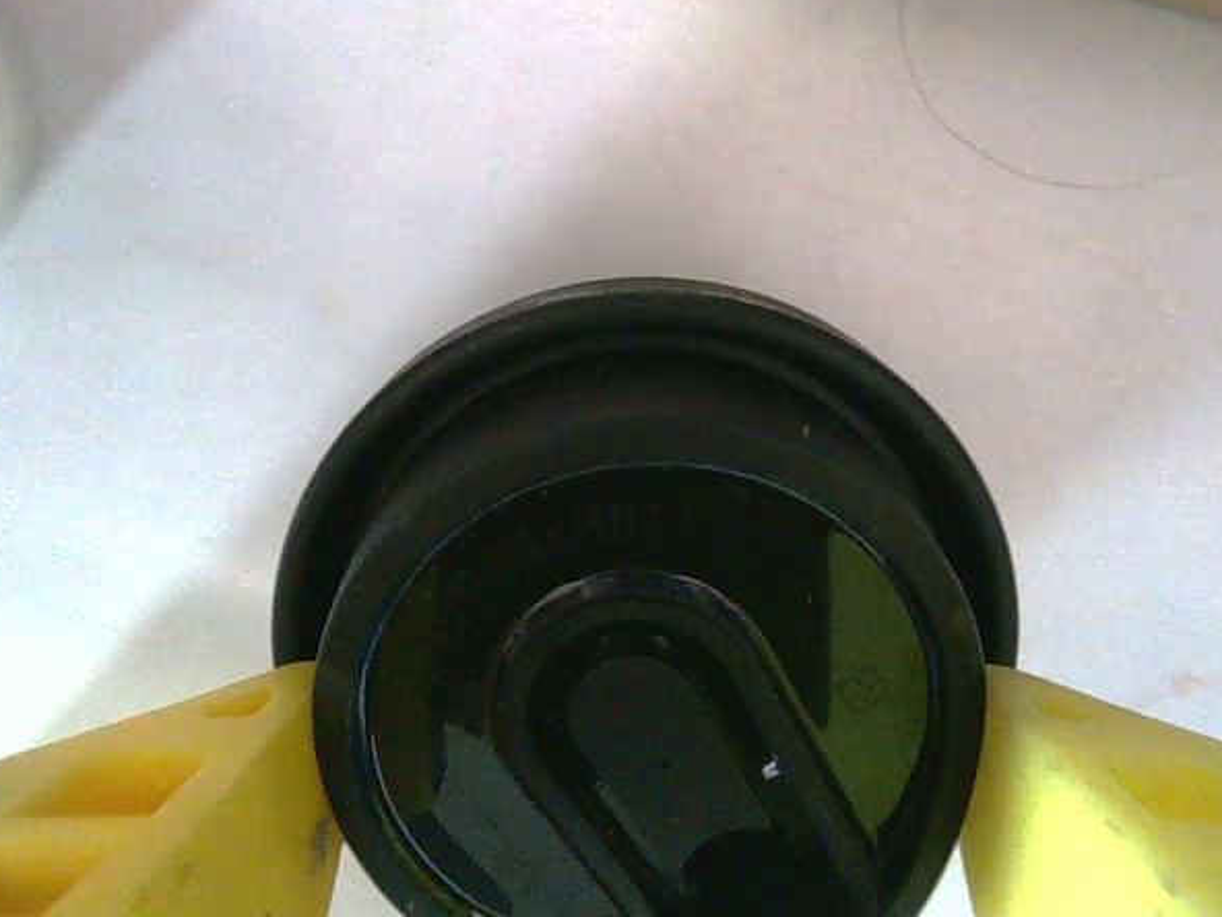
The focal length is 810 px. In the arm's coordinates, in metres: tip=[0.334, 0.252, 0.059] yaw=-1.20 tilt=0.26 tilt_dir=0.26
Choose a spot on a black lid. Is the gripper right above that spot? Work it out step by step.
Black lid: pixel (647, 546)
Where the gripper would land: (653, 711)
Gap right in the picture ≈ -0.001 m
Gap up in the picture ≈ 0.024 m
Picture right, in the arm's axes = (cos(yaw), sin(yaw)) = (cos(-1.20), sin(-1.20)) = (0.362, -0.932)
Picture up, in the arm's axes = (-sin(yaw), cos(yaw)) = (0.932, 0.362)
Move = gap right · picture right + gap up · picture up = -0.001 · (0.362, -0.932) + 0.024 · (0.932, 0.362) = (0.022, 0.010) m
Goal = tip + move = (0.334, 0.252) + (0.022, 0.010) = (0.356, 0.262) m
Length of the move = √(0.022² + 0.010²) = 0.024 m
Lined up (within 0.02 m)? 0.024 ≥ 0.02, so no
